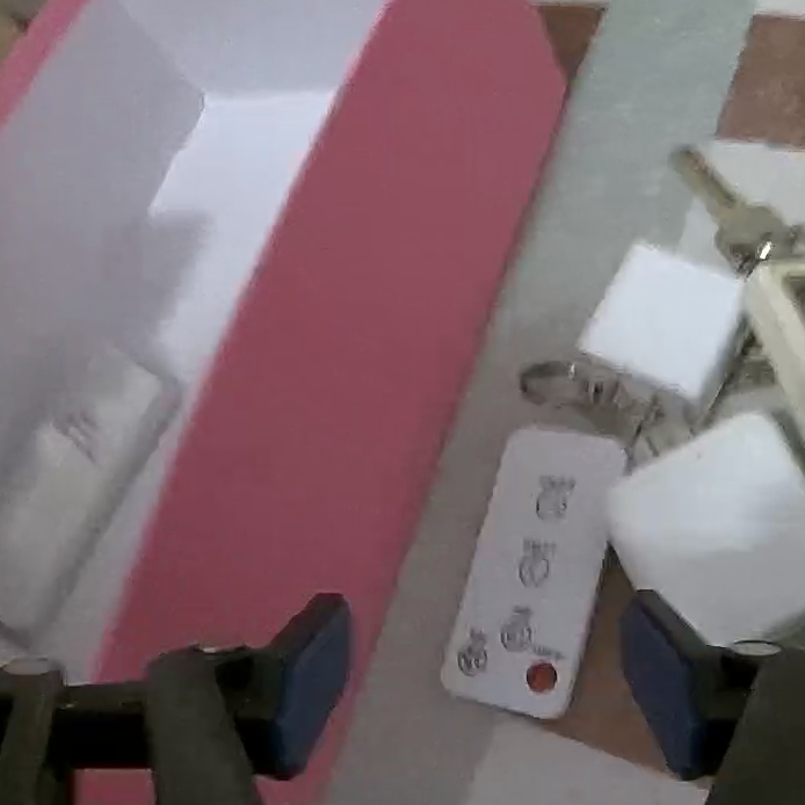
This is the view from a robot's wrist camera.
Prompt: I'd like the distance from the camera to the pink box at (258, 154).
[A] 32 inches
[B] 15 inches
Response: [B] 15 inches

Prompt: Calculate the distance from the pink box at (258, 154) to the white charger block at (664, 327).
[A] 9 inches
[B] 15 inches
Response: [A] 9 inches

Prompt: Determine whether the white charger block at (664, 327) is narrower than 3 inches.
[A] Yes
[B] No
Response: [A] Yes

